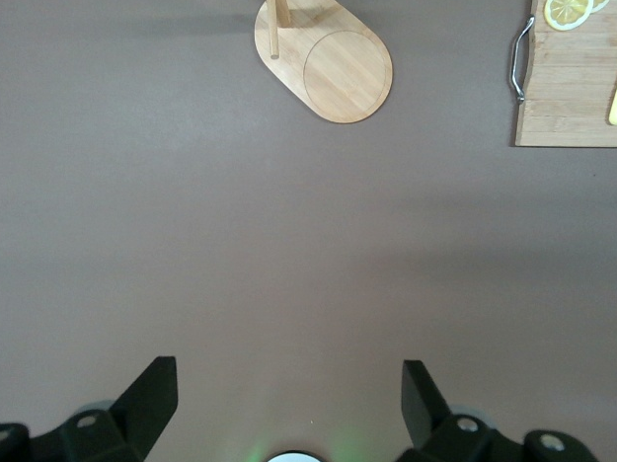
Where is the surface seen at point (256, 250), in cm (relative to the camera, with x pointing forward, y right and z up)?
(61.8, -8.4, -3.1)

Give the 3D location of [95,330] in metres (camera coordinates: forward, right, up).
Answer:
(0.657, -0.367, -0.171)

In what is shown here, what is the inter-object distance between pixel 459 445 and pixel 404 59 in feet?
1.841

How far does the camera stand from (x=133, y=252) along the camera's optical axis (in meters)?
0.626

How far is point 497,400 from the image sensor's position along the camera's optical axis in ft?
2.142

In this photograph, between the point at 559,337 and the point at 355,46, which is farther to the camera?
the point at 559,337

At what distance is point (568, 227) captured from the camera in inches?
23.31

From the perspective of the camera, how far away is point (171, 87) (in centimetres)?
57.4

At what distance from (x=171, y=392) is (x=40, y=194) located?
0.609 meters

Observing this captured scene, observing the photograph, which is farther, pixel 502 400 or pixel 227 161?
pixel 502 400

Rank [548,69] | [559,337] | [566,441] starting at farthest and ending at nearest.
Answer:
[559,337] > [548,69] > [566,441]

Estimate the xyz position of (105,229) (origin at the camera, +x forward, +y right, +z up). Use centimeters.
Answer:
(62.1, -32.9, 0.2)

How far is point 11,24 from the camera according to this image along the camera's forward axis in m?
0.565

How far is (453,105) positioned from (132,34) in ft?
1.583

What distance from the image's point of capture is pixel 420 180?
58.7cm

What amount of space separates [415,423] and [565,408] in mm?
706

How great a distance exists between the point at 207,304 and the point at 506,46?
604 mm

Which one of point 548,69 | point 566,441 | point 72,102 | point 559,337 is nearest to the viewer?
point 566,441

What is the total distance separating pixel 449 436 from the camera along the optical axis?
0.324 feet

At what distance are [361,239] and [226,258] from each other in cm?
22.0

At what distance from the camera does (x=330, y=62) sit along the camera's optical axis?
550 millimetres

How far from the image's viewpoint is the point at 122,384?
2.216 feet

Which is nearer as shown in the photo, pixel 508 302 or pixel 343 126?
pixel 343 126
